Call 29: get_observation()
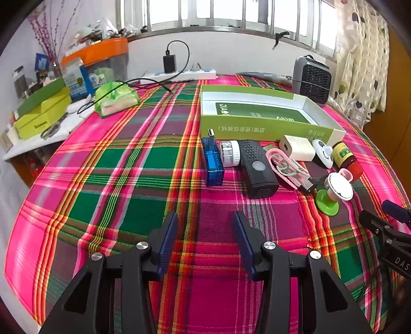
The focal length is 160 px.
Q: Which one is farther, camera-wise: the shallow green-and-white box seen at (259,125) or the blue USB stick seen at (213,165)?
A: The shallow green-and-white box.
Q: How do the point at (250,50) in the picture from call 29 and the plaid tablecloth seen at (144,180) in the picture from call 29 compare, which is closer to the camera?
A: The plaid tablecloth seen at (144,180) in the picture from call 29.
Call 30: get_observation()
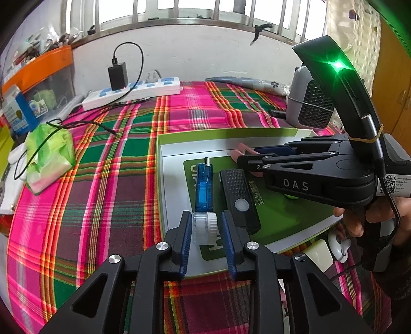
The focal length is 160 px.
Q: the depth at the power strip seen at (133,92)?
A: About 30 cm.
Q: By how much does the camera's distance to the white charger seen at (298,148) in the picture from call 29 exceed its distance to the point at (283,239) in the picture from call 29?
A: About 5 cm.
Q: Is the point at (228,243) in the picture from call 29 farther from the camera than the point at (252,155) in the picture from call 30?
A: No.
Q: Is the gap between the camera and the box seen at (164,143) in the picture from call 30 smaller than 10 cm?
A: No.
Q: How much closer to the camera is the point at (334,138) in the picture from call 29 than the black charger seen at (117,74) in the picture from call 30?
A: 8 cm.
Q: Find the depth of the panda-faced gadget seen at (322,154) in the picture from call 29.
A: About 16 cm.
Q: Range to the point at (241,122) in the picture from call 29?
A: About 18 cm.
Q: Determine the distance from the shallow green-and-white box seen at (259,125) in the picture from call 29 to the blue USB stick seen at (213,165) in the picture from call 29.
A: About 9 cm.
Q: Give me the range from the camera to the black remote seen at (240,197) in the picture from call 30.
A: About 14 cm.
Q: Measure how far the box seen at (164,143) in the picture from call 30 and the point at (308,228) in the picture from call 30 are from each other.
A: About 19 cm.
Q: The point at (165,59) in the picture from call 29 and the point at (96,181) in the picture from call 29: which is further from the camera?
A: The point at (165,59) in the picture from call 29.
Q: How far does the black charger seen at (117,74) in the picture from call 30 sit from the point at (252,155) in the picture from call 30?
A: About 35 cm.
